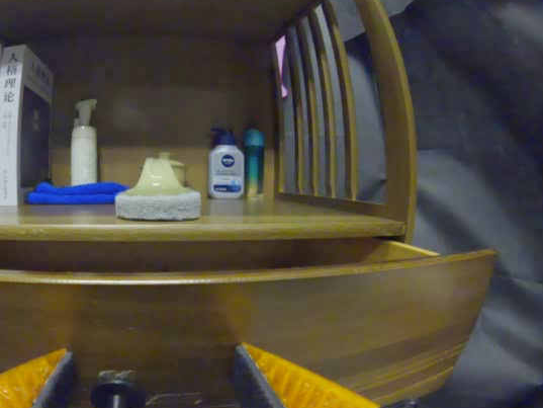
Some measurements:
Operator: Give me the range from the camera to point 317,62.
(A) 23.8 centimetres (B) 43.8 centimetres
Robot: (B) 43.8 centimetres
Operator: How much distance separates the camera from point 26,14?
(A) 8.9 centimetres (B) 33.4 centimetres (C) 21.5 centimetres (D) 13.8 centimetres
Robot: (B) 33.4 centimetres
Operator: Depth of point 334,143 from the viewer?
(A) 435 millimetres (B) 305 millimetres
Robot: (A) 435 millimetres
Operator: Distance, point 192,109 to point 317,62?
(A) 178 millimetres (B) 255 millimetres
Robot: (B) 255 millimetres
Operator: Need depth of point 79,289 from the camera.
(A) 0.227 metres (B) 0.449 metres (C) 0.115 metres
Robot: (C) 0.115 metres
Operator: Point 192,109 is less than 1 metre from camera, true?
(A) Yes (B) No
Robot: (A) Yes
